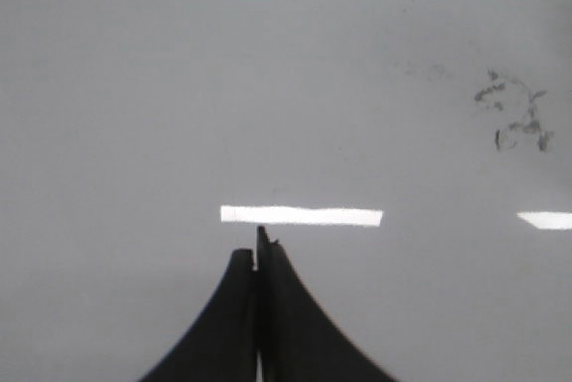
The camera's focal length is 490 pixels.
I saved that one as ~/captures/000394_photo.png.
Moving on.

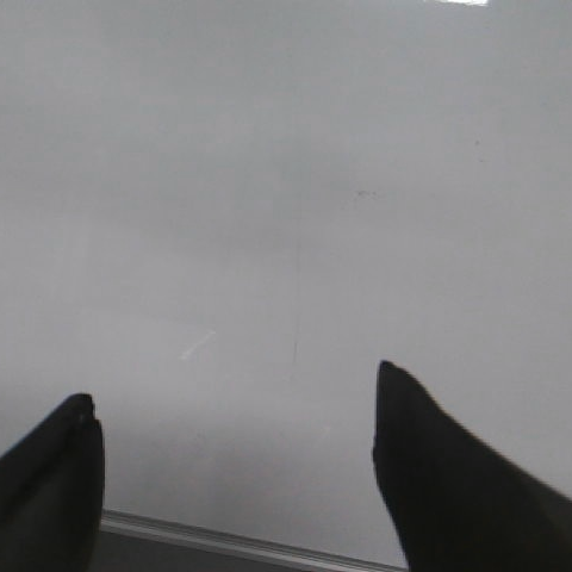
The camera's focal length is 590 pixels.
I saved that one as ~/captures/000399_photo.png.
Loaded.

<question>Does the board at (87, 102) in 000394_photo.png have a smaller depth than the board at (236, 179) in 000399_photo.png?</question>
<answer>Nope</answer>
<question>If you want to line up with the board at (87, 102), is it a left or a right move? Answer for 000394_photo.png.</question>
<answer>Left</answer>
